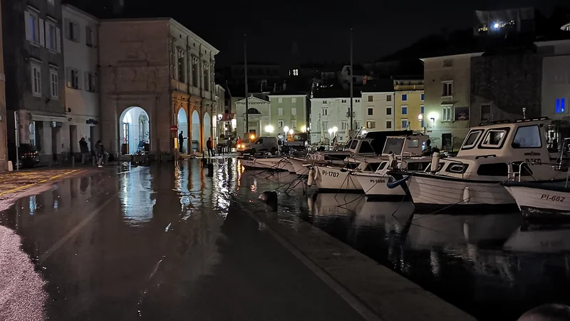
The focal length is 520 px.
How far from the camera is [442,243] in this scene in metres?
11.8

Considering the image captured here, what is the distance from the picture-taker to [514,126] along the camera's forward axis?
1789 centimetres

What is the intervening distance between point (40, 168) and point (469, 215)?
25.7m

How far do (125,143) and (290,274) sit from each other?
4339cm

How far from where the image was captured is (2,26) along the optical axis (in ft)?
105

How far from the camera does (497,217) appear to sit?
52.1ft

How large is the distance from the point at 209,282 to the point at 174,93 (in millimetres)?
41253

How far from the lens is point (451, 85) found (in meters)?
56.0

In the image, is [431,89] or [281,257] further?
[431,89]

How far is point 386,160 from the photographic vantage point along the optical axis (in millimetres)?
22469

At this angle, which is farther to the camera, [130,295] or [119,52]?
[119,52]

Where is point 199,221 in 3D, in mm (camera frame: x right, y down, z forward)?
(-2136, 1528, 13109)

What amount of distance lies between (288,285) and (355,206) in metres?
10.7

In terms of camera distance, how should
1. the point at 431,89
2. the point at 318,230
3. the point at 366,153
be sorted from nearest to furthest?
1. the point at 318,230
2. the point at 366,153
3. the point at 431,89

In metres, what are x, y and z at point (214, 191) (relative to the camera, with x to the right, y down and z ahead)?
(-2.76, 1.21, 20.38)

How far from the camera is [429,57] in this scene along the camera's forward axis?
56969 mm

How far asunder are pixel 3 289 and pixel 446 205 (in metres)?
13.5

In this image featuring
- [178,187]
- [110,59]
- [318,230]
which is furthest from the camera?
[110,59]

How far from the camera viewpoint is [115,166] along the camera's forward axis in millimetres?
35031

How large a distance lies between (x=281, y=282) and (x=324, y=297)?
967 mm

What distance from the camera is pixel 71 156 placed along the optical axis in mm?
39281

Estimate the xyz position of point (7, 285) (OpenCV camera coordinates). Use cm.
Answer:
(-391, 176, 736)

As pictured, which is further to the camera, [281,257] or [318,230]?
[318,230]
